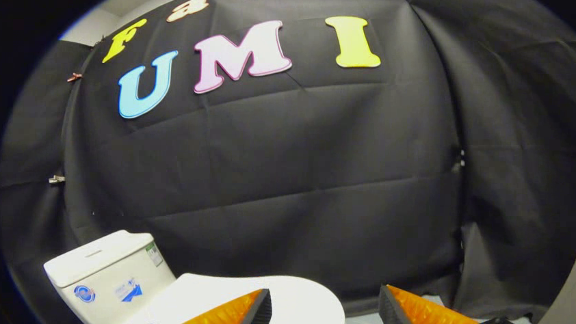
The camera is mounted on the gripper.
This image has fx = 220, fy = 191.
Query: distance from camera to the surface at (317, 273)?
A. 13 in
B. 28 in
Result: B
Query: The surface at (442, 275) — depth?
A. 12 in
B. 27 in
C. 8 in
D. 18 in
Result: B
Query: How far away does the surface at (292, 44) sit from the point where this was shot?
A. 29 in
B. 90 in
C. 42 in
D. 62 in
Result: A
